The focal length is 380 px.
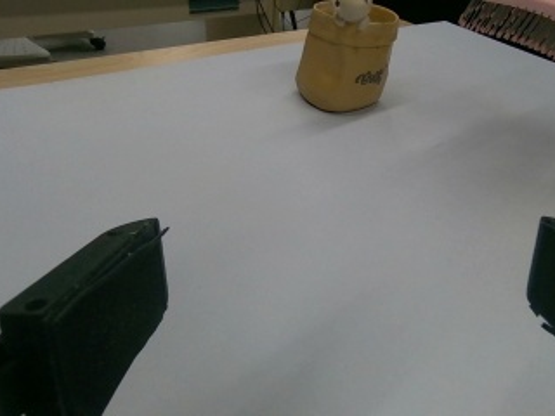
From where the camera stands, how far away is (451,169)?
28.5 cm

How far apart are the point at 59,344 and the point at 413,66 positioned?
47.7cm

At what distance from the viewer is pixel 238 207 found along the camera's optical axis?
0.774 ft

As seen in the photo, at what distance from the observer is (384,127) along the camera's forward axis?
327 millimetres

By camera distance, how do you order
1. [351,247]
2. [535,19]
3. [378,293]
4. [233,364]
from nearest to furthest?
[233,364]
[378,293]
[351,247]
[535,19]

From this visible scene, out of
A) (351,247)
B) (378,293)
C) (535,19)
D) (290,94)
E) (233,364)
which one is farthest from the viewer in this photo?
(290,94)

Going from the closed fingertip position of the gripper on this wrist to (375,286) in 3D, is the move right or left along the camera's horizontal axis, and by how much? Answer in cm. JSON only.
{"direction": "right", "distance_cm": 3.3}

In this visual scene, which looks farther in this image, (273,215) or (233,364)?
(273,215)

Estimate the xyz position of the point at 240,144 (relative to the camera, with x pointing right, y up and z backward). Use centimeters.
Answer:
(-2.8, 4.8, -29.0)

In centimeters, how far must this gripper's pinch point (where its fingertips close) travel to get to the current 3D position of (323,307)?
8.3

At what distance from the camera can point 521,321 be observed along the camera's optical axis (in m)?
0.18

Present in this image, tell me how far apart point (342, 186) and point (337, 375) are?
0.13 meters

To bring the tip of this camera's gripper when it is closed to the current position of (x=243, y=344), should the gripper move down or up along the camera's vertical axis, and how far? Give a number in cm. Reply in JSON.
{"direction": "down", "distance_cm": 5.3}

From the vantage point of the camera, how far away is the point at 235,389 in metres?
0.15

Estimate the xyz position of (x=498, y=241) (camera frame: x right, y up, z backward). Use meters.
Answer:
(0.140, -0.021, -0.227)

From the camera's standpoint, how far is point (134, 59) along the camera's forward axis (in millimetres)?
442

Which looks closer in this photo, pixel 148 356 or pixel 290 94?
pixel 148 356

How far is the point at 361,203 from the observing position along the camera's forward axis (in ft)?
0.81

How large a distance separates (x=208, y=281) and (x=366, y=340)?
0.270 ft

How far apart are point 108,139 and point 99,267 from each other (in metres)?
0.24

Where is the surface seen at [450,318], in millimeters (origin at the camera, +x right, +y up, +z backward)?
(87, -56, -183)

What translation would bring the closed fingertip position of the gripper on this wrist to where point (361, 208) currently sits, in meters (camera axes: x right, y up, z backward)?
(0.036, 0.007, -0.130)

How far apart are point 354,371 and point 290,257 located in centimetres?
7.0

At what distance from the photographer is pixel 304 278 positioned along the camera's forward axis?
7.79 inches

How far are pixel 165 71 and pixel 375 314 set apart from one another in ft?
1.02

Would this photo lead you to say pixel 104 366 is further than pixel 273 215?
No

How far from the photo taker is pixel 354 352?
6.59 inches
